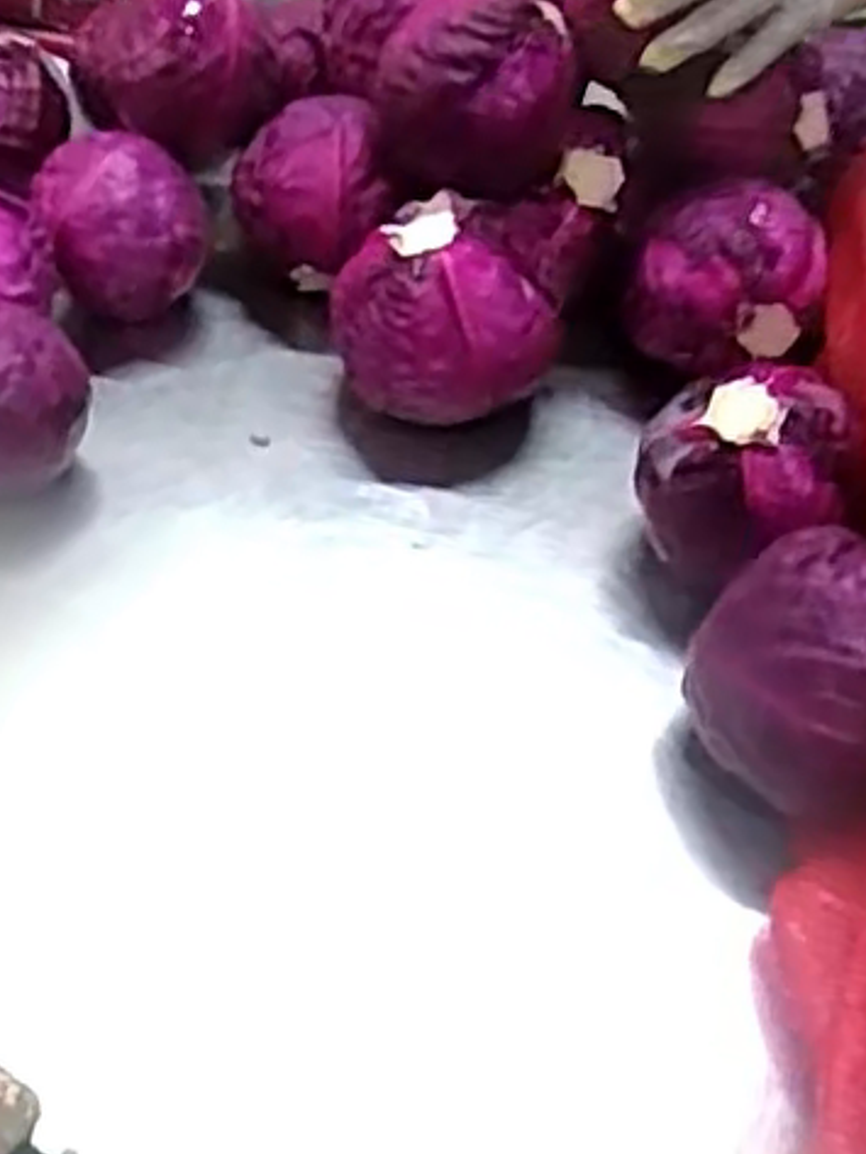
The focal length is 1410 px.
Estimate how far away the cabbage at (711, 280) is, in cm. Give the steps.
Edge pixels: (624, 280), (826, 280)
Actual size ≈ 11.8 cm
Size in the image = 826 - 624 = 202 px
Distance = focal length * actual size / size in the image = 1410 * 11.8 / 202 = 82.4 cm
